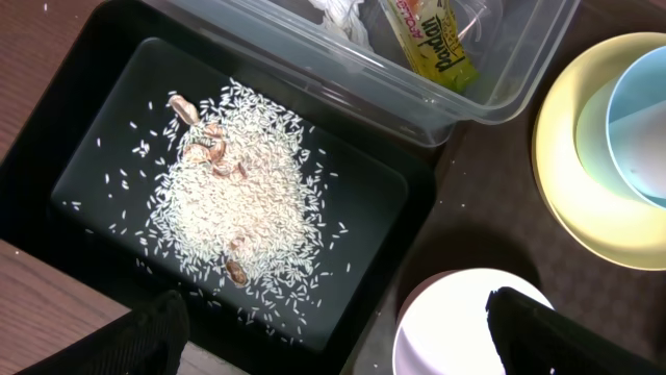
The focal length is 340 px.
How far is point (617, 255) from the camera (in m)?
0.269
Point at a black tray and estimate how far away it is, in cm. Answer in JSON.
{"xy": [94, 115], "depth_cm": 26.3}
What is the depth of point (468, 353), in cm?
26.8
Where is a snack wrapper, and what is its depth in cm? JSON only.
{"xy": [437, 38], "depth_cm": 25.3}
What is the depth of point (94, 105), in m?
0.261
